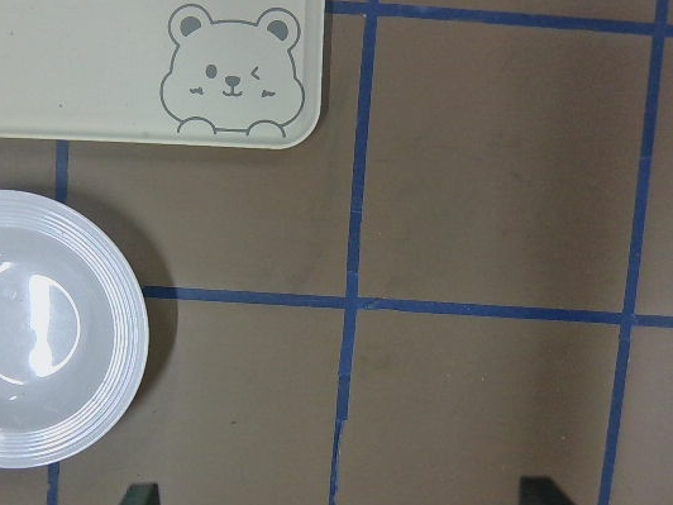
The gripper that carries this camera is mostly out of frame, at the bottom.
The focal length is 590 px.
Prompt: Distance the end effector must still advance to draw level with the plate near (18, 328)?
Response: ~32.8 centimetres

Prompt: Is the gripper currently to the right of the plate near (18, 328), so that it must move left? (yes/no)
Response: Yes

